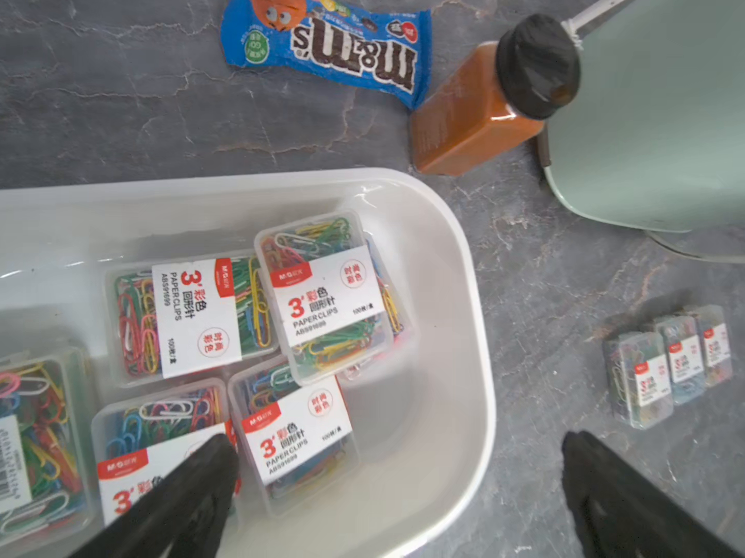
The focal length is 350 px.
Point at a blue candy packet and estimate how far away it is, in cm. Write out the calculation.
Location: (287, 26)
Edge pixels: (228, 4), (431, 54)
Size in the image = sqrt((431 - 228)^2 + (54 - 4)^2) = 209 px
Physical size: about 12.8 cm
Distance from the camera = focal length * physical size / size in the image = 350 * 12.8 / 209 = 21.4 cm
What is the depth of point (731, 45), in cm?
17.6
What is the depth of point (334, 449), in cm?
18.5
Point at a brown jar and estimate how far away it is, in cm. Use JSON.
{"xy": [517, 78], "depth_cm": 15.7}
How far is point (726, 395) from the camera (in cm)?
39.1
